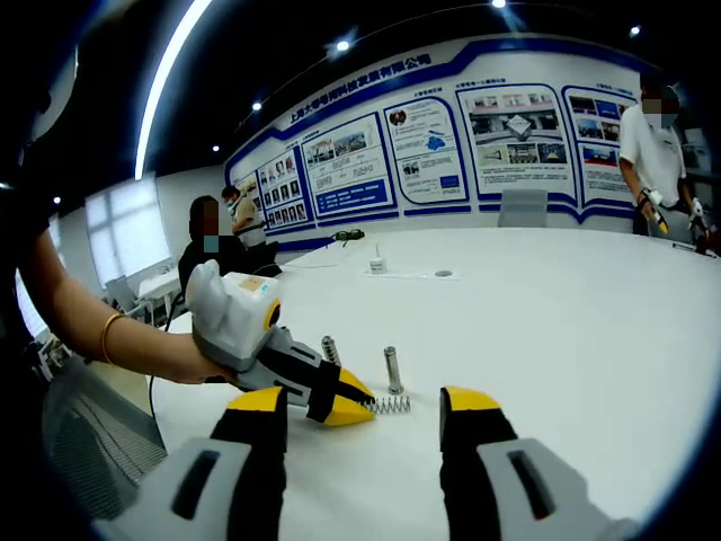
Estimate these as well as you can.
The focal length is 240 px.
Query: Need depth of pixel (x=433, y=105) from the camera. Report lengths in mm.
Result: 1702
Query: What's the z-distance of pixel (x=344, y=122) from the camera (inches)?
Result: 88.9
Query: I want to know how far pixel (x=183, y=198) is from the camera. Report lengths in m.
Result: 3.436
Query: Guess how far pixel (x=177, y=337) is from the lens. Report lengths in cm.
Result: 15.6
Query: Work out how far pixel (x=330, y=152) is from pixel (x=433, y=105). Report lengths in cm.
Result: 132.8
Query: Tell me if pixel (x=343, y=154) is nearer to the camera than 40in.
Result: Nope.
